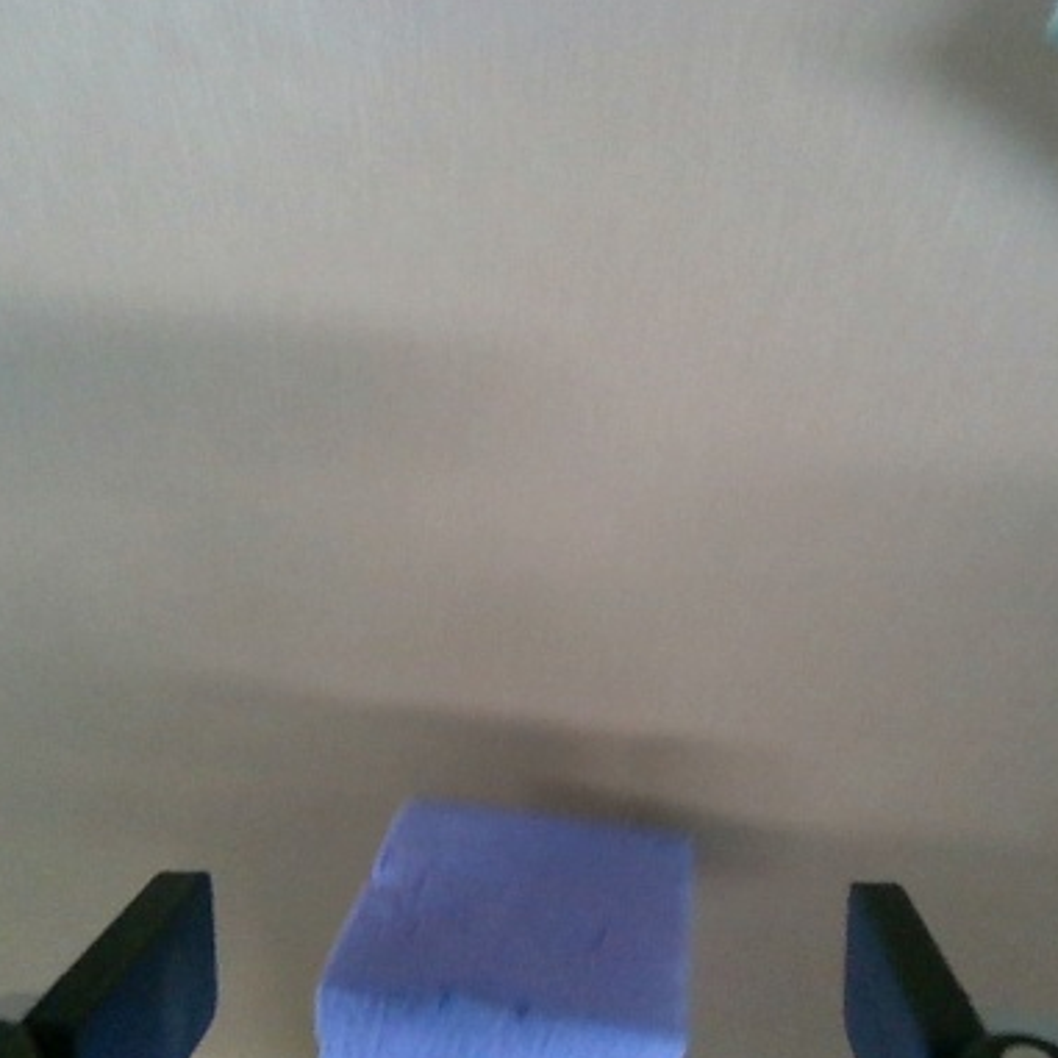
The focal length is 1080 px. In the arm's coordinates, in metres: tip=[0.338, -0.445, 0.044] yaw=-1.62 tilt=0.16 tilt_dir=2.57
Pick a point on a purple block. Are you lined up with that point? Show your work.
Purple block: pixel (509, 978)
Where the gripper would land: (562, 810)
Offset right in the picture ≈ -0.004 m
Offset up in the picture ≈ -0.006 m
Picture right, in the arm's axes = (cos(yaw), sin(yaw)) = (cos(-1.62), sin(-1.62)) = (-0.049, -0.999)
Picture up, in the arm's axes = (-sin(yaw), cos(yaw)) = (0.999, -0.049)
Move = offset right · picture right + offset up · picture up = -0.004 · (-0.049, -0.999) + (-0.006) · (0.999, -0.049) = (-0.006, 0.004) m
Target = tip + move = (0.338, -0.445) + (-0.006, 0.004) = (0.332, -0.441) m
Length of the move = √((-0.006)² + 0.004²) = 0.007 m
Lined up (within 0.02 m)? 0.007 < 0.02, so yes
